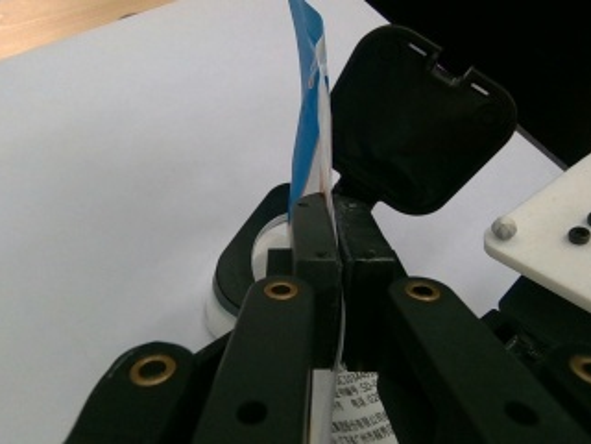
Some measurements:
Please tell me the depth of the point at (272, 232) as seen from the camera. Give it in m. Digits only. 0.187
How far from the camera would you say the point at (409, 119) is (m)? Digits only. 0.174
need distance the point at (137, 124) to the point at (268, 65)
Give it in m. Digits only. 0.132
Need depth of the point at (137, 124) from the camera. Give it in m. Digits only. 0.291
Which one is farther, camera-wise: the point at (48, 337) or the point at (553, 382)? point at (48, 337)
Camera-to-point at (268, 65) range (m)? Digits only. 0.357
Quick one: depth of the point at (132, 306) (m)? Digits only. 0.234
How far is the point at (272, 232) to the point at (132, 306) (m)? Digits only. 0.107
